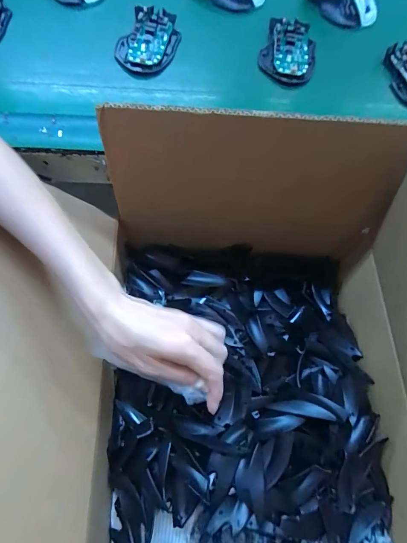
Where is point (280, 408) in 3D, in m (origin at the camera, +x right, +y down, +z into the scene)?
(0.100, 0.182, 0.414)

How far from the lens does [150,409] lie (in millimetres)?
408

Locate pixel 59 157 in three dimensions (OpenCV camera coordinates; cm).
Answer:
(-16.5, -13.0, 34.5)

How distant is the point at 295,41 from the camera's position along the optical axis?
16.96 inches

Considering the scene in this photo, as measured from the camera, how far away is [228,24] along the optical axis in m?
0.477

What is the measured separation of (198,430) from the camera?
0.383m

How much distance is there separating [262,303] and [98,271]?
308mm

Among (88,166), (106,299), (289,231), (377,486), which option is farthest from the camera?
(289,231)

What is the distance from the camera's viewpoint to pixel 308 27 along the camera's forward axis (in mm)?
439

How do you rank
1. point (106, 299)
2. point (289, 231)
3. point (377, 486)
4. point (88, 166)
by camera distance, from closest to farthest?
1. point (106, 299)
2. point (88, 166)
3. point (377, 486)
4. point (289, 231)

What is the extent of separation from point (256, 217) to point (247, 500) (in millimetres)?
445

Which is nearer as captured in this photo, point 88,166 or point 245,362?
point 88,166

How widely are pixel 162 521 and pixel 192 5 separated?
746 millimetres

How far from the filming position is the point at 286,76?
16.21 inches

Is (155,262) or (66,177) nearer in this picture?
(66,177)

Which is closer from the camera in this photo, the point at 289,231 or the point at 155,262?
the point at 155,262

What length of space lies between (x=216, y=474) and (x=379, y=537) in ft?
0.696

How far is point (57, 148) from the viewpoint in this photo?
1.100 feet

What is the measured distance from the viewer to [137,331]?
254 millimetres

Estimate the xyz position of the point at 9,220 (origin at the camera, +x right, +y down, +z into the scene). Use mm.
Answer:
(-161, -42, 248)

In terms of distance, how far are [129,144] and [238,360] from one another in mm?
406

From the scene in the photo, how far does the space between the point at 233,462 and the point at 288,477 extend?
0.243 ft

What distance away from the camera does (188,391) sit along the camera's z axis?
0.280 m
